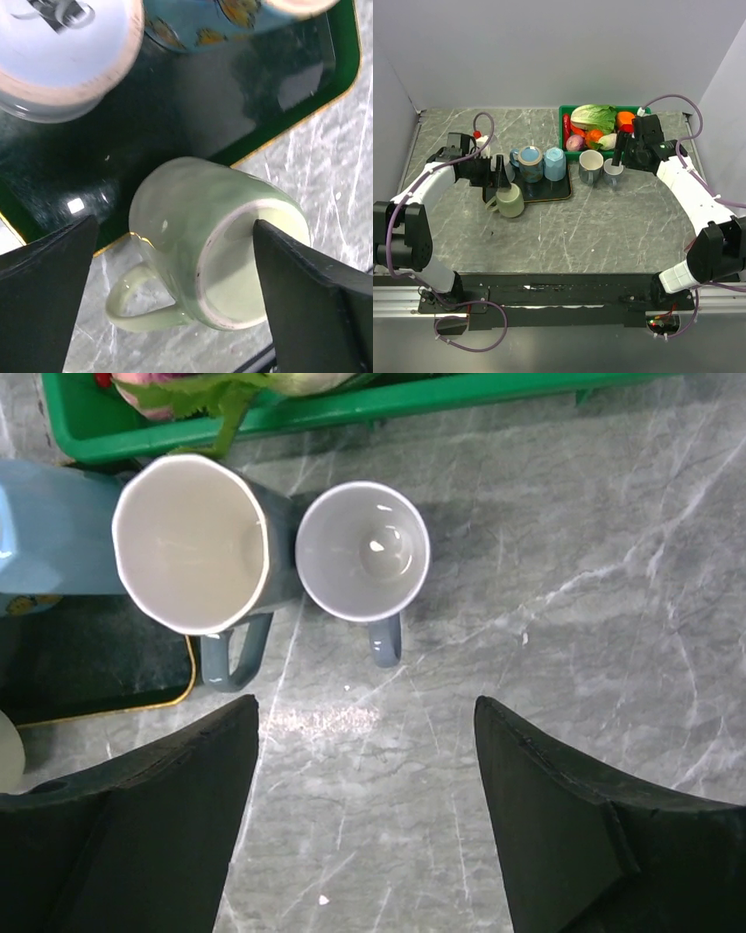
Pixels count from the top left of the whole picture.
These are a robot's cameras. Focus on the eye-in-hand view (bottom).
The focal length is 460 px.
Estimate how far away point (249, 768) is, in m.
0.141
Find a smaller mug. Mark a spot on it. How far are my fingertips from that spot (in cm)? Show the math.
Where the fingertips would meet: at (364, 707), depth ≈ 14.9 cm
Smaller mug: at (363, 550), depth ≈ 30.7 cm
Ahead = object depth - fingertip depth = 30.7 - 14.9 = 15.8 cm
Right of the fingertips ≈ -0.7 cm
Down from the fingertips ≈ -8.5 cm
Straight-line distance = sqrt(ahead^2 + right^2 + down^2) = sqrt(15.8^2 + (-0.7)^2 + (-8.5)^2) = 18.0 cm
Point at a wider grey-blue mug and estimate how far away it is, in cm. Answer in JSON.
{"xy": [192, 543], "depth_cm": 26.6}
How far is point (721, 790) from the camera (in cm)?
30.5
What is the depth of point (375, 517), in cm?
30.5
